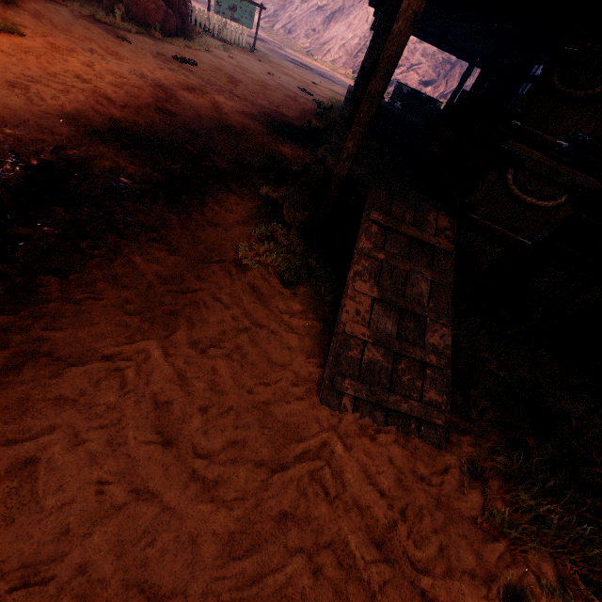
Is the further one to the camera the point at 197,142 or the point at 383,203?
the point at 197,142

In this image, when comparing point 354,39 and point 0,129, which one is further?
point 354,39

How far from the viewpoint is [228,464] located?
1.75 meters

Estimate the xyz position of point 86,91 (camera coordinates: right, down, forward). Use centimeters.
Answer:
(-366, -357, 513)

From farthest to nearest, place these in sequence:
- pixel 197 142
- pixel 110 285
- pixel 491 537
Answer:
pixel 197 142, pixel 110 285, pixel 491 537

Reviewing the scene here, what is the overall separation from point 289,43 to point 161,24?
148 feet

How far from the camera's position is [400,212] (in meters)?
3.27

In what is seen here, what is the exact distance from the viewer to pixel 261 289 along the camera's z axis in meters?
2.97

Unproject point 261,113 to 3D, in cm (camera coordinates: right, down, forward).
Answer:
(-109, -511, 820)

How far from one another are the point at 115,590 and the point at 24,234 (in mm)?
2587

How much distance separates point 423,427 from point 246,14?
2471cm

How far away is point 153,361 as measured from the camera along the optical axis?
6.70 feet

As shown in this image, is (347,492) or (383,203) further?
(383,203)

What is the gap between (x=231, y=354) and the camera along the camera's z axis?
2293 mm

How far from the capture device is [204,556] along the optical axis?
1430 millimetres

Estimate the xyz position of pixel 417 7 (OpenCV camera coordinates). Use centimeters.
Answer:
(88, -224, 229)

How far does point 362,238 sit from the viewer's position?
9.84ft

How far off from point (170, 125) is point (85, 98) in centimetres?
130

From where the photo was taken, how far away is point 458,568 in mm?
1767

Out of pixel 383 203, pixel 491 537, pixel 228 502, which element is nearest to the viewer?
pixel 228 502

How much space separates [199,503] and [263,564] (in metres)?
0.43

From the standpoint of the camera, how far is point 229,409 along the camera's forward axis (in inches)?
78.7

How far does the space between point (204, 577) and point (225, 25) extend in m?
24.1
